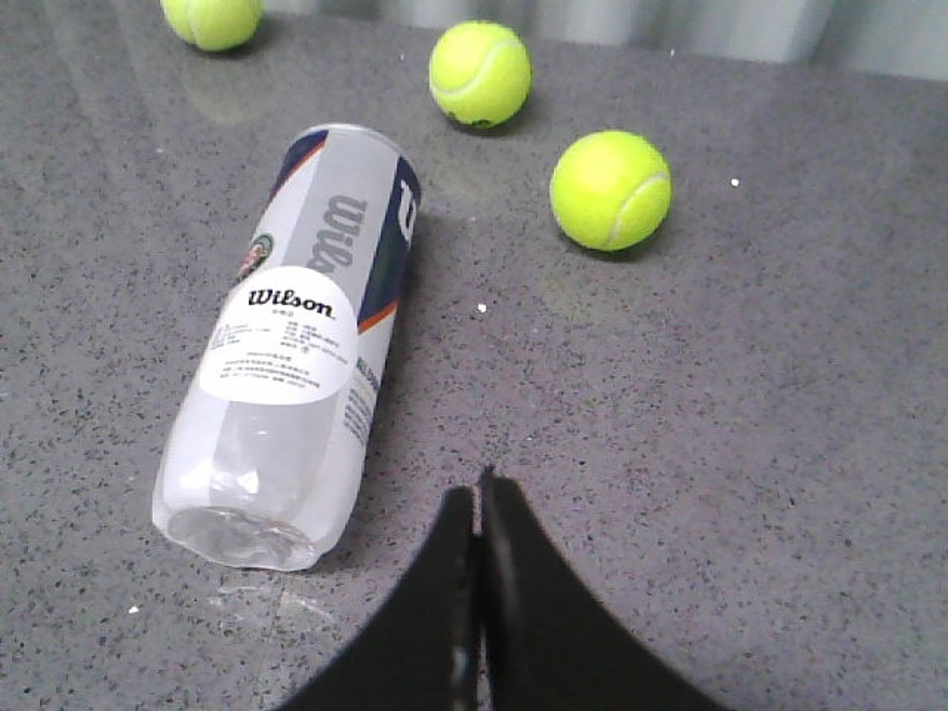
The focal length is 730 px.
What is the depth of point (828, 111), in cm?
54.2
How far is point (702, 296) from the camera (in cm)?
41.4
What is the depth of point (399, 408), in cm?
35.5
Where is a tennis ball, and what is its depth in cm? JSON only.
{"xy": [479, 67], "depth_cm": 45.8}
